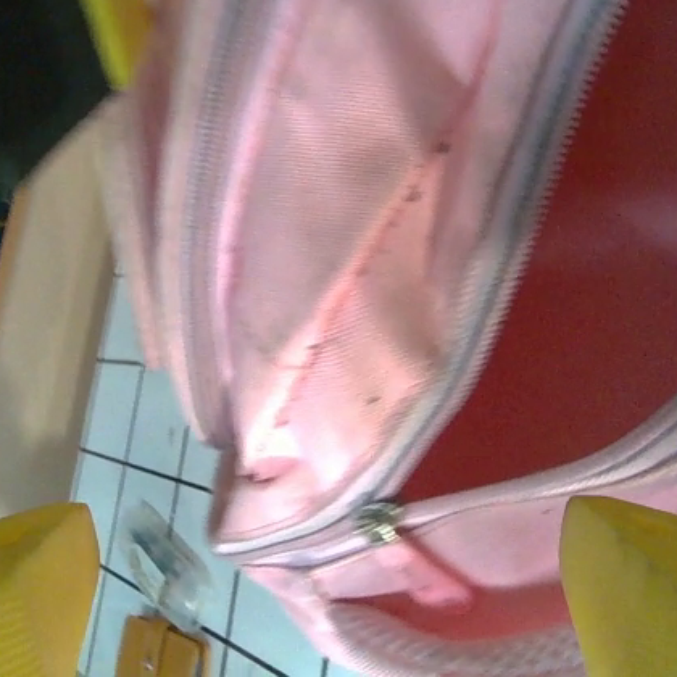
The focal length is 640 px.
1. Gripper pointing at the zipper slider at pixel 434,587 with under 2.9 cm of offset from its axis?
No.
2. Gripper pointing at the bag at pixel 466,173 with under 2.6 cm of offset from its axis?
No.
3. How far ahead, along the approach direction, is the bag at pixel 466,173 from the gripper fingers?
2 in.
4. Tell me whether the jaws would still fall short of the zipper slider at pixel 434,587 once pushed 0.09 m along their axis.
No.
